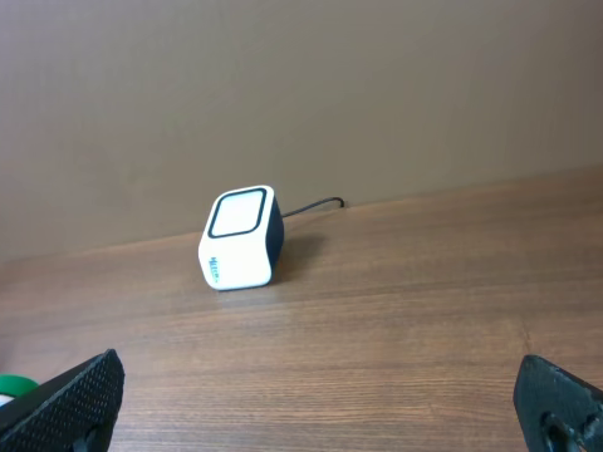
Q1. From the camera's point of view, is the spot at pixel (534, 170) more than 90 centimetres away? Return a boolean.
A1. False

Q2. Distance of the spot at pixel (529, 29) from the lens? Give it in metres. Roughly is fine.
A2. 0.47 metres.

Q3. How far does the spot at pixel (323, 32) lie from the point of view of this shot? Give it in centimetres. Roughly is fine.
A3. Close to 52 centimetres.

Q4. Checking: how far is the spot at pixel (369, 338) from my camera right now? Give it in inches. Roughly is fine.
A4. 15 inches from the camera.

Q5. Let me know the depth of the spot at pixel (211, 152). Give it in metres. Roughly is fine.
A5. About 0.64 metres from the camera.

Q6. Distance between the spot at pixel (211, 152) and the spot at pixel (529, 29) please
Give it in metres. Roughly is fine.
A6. About 0.46 metres apart.

